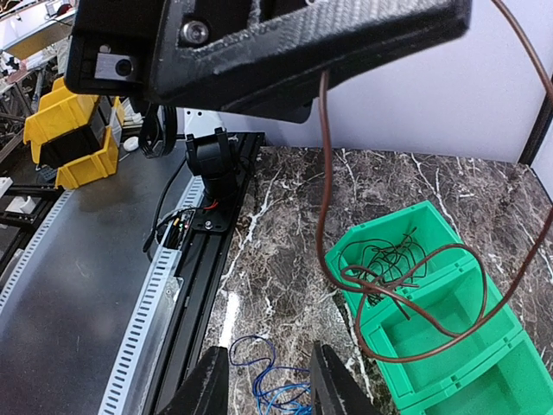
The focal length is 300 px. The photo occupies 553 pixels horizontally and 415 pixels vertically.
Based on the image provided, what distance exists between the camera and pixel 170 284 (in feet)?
1.457

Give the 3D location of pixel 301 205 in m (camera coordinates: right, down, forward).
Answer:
(0.059, -0.005, 0.540)

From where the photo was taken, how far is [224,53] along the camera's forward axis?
61 millimetres

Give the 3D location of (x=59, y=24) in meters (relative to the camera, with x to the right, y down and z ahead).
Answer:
(-0.571, -0.500, 0.559)

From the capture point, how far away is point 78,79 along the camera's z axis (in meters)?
0.076

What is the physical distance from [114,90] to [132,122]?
2.852 ft

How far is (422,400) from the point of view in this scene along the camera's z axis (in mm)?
246

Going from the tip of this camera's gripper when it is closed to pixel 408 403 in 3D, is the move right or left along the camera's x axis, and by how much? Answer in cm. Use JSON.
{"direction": "right", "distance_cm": 15.7}

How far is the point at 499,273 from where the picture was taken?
0.387m

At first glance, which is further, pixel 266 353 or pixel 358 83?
pixel 358 83

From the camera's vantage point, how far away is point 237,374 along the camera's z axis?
1.132 ft

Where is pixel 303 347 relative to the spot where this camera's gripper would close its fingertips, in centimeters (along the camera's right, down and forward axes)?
(4.6, 13.3, 27.0)

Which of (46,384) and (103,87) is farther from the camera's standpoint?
(46,384)

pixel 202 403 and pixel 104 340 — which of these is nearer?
pixel 202 403

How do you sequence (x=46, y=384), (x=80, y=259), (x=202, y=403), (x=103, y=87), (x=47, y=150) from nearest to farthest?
1. (x=202, y=403)
2. (x=103, y=87)
3. (x=46, y=384)
4. (x=80, y=259)
5. (x=47, y=150)

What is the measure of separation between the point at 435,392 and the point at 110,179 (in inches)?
29.71

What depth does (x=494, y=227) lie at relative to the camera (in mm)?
449

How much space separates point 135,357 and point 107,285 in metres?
0.148

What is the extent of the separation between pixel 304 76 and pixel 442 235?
408 millimetres

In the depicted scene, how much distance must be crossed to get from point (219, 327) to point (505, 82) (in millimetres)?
759

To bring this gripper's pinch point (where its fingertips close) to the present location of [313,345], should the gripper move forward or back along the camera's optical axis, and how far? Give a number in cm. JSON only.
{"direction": "forward", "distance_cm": 27.1}

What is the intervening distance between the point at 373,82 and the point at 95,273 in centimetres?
66.6

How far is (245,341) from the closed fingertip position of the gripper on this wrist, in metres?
0.314

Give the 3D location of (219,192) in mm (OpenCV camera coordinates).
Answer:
(-91, -29, 538)

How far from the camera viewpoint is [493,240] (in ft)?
1.414

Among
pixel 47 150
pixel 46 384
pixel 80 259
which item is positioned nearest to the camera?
pixel 46 384

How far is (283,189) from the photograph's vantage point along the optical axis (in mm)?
571
